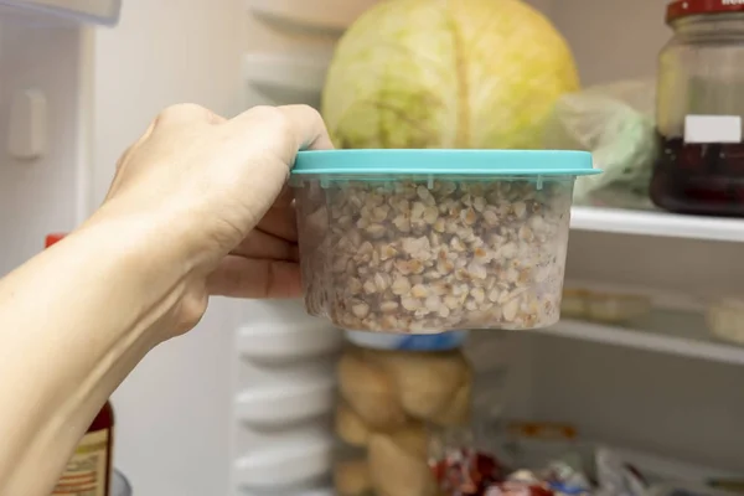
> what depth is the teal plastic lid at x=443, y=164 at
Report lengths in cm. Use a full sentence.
Along the camera's viewing axis, the teal plastic lid at x=443, y=164 is 55.5cm out.
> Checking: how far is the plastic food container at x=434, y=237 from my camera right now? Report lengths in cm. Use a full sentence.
The plastic food container at x=434, y=237 appears at a camera distance of 56.7cm.
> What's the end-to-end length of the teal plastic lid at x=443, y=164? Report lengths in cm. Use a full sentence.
The estimate for the length of the teal plastic lid at x=443, y=164 is 13.8cm.
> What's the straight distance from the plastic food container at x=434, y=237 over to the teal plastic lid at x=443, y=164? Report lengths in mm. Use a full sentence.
Measured in 3D, the distance from the plastic food container at x=434, y=237 to the teal plastic lid at x=443, y=164 is 35mm.
